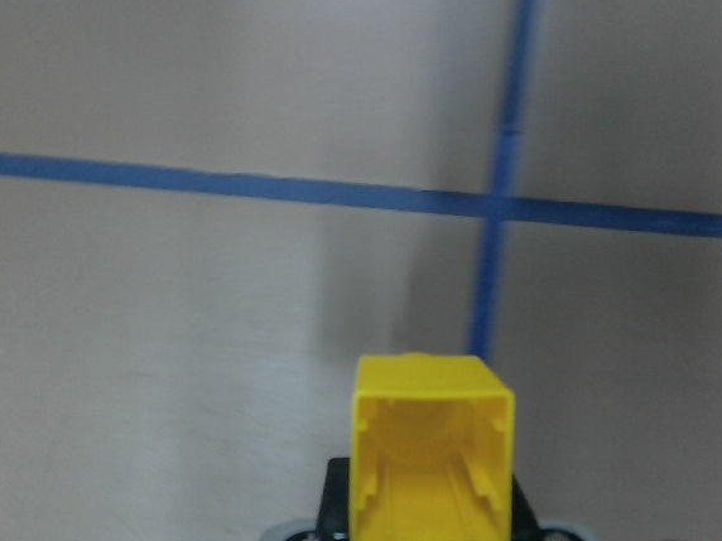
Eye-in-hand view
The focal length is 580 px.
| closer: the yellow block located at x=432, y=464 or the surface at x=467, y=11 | The yellow block located at x=432, y=464 |
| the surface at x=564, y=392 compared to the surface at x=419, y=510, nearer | The surface at x=419, y=510 |
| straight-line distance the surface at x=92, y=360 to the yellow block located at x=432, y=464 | 17 cm |
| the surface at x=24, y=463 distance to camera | 26 cm |
